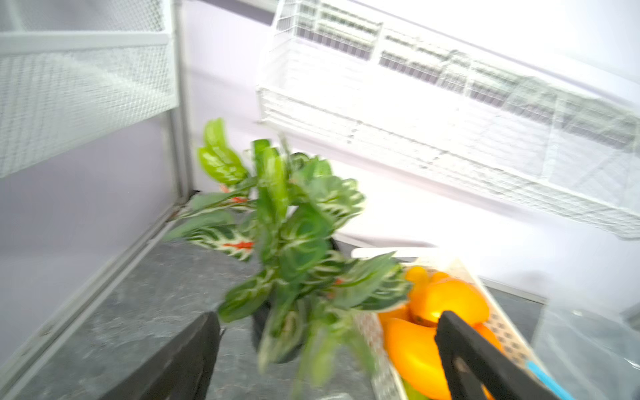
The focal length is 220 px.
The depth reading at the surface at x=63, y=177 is 280 millimetres.
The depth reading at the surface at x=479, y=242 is 538 millimetres.
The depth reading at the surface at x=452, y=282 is 377 millimetres.
